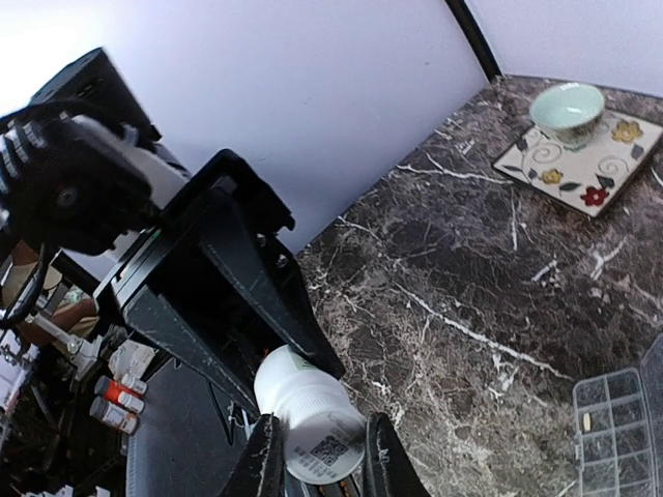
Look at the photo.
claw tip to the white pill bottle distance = 0.010 metres
